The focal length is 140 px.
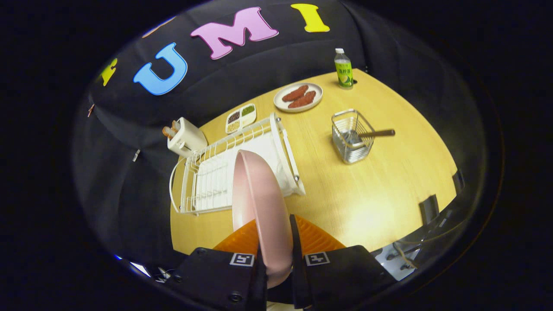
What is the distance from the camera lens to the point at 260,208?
3.57 inches

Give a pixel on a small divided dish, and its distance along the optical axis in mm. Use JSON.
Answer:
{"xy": [240, 117], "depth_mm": 576}

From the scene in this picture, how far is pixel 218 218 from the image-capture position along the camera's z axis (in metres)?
0.377

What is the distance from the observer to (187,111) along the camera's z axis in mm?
643

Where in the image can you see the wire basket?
(350, 137)

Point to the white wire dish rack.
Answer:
[207,182]

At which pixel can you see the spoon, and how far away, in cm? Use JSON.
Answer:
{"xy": [372, 134], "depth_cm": 22.4}

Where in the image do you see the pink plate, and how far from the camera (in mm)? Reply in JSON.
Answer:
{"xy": [261, 202], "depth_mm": 94}

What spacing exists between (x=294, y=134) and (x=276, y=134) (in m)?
0.161

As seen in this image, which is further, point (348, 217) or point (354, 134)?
point (354, 134)

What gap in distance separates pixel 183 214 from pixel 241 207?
41.3 cm

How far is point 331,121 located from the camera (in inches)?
16.20

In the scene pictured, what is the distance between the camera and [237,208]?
0.763ft

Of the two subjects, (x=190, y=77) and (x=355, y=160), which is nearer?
(x=355, y=160)

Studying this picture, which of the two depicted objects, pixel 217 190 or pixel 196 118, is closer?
pixel 217 190

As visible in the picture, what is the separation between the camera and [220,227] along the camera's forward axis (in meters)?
0.358

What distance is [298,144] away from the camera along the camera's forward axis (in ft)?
1.341

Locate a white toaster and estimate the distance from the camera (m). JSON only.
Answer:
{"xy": [187, 138], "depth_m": 0.474}

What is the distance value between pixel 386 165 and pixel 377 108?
0.824 feet

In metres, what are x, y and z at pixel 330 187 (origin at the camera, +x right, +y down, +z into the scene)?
(0.117, 0.069, 0.308)

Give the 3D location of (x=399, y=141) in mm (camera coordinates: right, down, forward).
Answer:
(335, -63, 287)

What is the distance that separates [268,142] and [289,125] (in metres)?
0.101

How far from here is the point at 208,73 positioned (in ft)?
1.627
